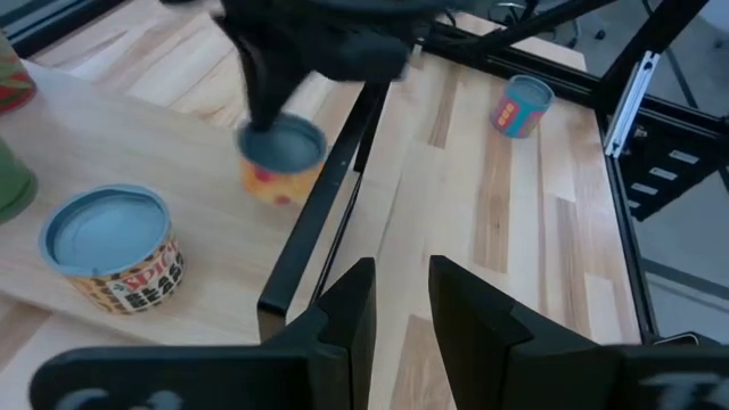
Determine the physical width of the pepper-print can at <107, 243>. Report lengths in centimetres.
8.2cm
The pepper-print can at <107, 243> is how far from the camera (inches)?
8.5in
